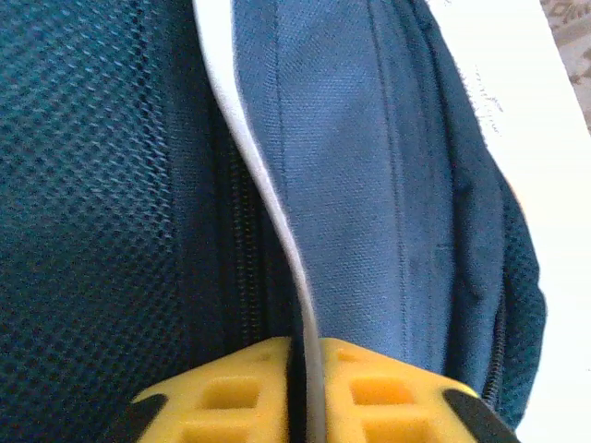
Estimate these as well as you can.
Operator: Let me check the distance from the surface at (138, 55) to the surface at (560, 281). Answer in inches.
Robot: 12.5 inches
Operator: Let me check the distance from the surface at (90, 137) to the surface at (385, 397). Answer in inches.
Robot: 3.5 inches
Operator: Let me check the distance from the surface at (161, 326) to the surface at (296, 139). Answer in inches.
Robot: 2.4 inches
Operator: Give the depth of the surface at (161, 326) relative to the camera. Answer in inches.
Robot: 3.7 inches
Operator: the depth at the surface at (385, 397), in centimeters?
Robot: 7.3 centimeters
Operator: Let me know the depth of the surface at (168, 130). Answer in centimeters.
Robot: 9.7 centimeters
